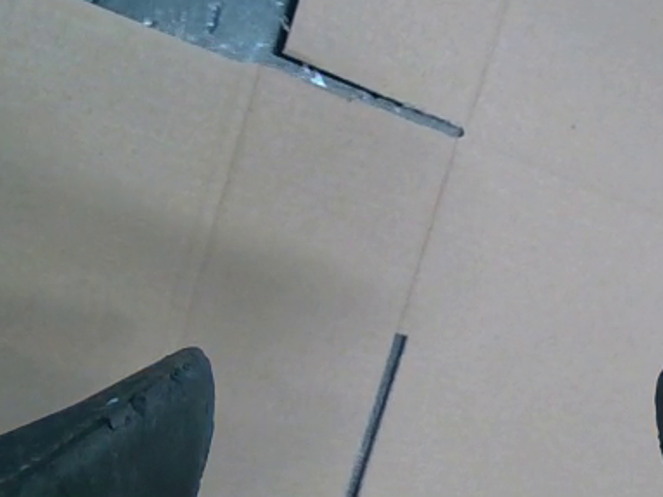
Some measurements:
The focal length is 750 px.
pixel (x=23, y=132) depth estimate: 0.183 meters.
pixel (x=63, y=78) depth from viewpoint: 0.184 meters.
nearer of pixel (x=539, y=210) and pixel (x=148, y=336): Pixel (x=148, y=336).
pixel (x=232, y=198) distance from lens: 0.200 meters.
